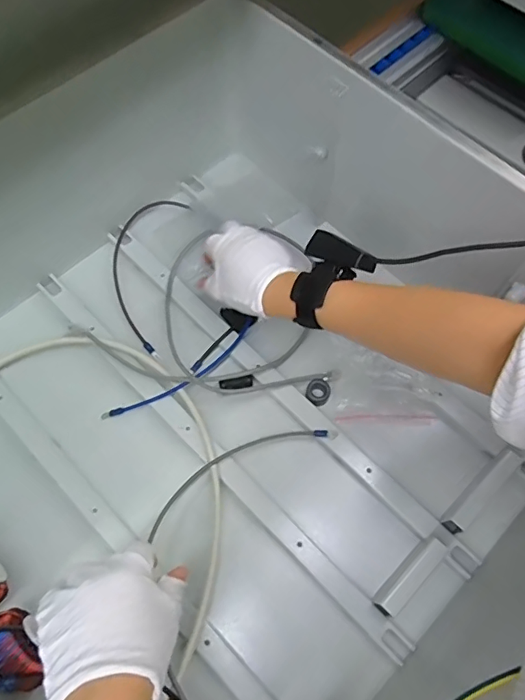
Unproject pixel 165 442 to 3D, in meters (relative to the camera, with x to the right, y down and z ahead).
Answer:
(-0.111, 0.107, 0.569)

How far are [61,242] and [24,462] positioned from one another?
11.85 inches

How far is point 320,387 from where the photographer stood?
0.59m

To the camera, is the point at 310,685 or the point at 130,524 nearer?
the point at 310,685

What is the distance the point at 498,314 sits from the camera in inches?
15.51

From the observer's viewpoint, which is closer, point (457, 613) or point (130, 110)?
point (457, 613)

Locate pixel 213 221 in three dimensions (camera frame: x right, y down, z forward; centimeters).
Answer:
(-6.5, -17.2, 69.4)

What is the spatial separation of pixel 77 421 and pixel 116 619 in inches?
12.46

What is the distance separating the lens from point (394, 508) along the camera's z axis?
537mm

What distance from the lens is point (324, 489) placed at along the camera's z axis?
55.0cm

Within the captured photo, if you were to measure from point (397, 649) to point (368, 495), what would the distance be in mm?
153

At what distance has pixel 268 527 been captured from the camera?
0.52 m

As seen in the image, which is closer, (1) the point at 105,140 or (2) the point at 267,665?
(2) the point at 267,665

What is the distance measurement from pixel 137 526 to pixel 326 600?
0.21 meters

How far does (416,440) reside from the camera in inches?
22.30

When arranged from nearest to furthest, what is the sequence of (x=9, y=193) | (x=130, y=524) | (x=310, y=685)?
1. (x=310, y=685)
2. (x=130, y=524)
3. (x=9, y=193)

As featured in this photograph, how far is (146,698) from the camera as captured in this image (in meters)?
0.28

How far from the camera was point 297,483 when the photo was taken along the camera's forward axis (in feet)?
1.81

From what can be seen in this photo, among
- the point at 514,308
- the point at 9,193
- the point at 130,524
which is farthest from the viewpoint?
the point at 9,193

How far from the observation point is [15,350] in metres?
0.61

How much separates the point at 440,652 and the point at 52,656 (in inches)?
14.48

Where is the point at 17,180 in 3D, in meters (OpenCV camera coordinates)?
(-0.299, -0.205, 0.637)

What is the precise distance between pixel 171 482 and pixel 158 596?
21.9cm
